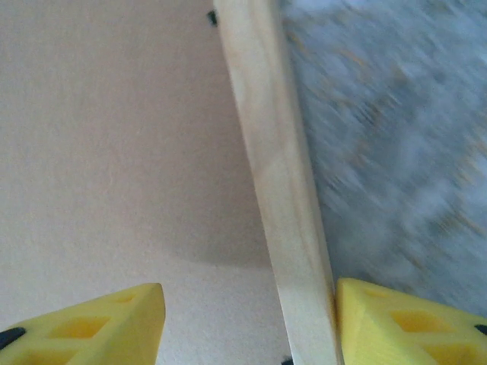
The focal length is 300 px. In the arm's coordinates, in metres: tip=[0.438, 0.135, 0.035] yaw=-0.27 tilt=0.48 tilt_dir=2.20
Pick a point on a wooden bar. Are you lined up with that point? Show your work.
Wooden bar: at (249, 23)
Where the gripper would land: (265, 272)
Error right in the image ~ 0.000 m
Error up in the image ~ 0.081 m
Image right, in the arm's axes = (cos(yaw), sin(yaw)) = (cos(-0.27), sin(-0.27)) = (0.964, -0.267)
Image up, in the arm's axes = (-sin(yaw), cos(yaw)) = (0.267, 0.964)
Move = error right * image right + error up * image up = 0.000 * (0.964, -0.267) + 0.081 * (0.267, 0.964) = (0.022, 0.078) m
New position = tip + move = (0.438, 0.135) + (0.022, 0.078) = (0.460, 0.213) m
Distance to move = sqrt(0.022**2 + 0.078**2) = 0.081 m
Lined up (within 0.02 m)? 0.081 >= 0.02, so no
